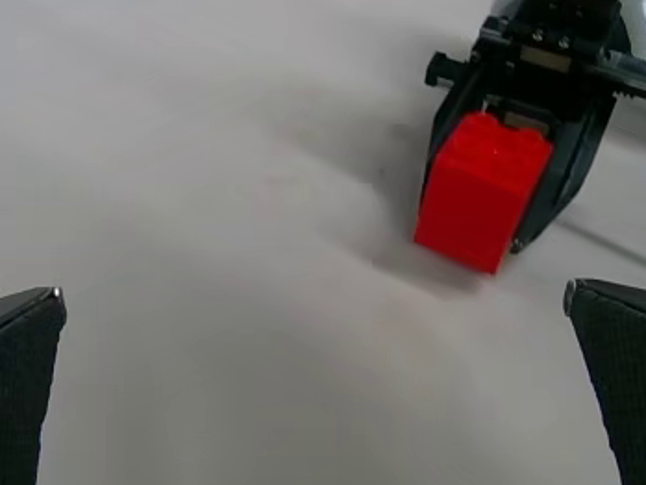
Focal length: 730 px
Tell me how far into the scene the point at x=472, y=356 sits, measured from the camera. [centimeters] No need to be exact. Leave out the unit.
24
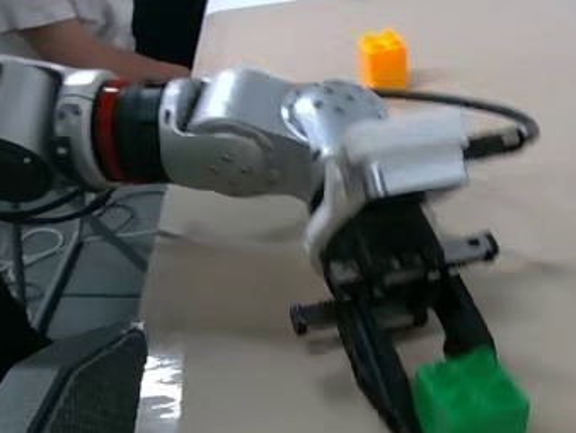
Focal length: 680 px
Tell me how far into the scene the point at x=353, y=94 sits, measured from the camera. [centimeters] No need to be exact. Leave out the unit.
33
